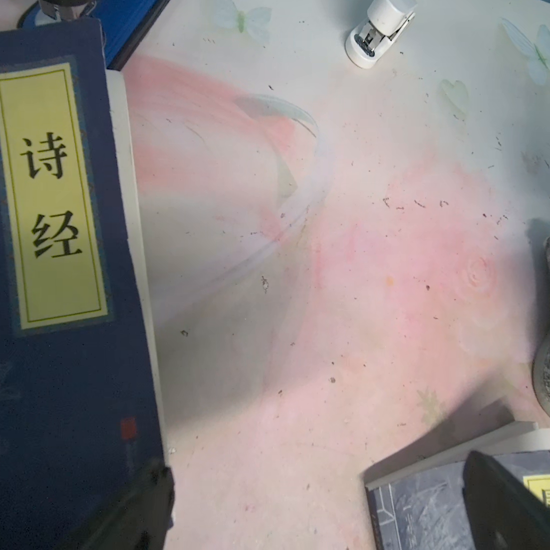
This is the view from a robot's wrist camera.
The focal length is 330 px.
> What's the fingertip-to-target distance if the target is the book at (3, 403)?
It measures 0.111 metres.
